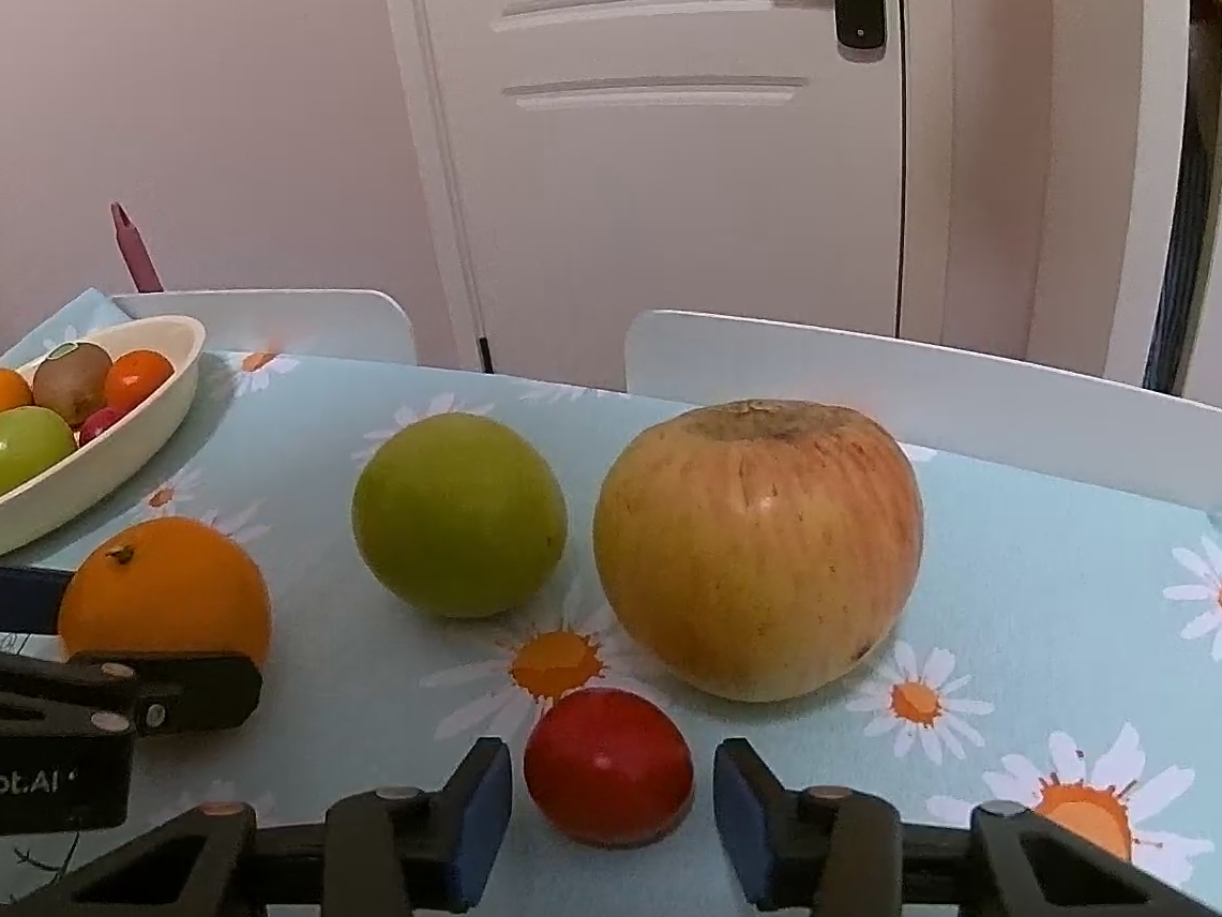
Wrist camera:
Which side edge, left or right, could the kiwi reach only after the longer sideways trip?
=> Right
Splitting the picture with one vertical line so the green apple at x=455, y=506 and the kiwi land on different sides, which side gets the kiwi: left or right?
=> Left
If the green apple were nudged slightly rightward in the image, would it get farther sideways from the cherry tomato at x=140, y=371?
=> Yes
Suppose you list the objects from nearest to farthest relative to the camera. Is the green apple listed earlier than the cherry tomato at x=140, y=371?
=> Yes
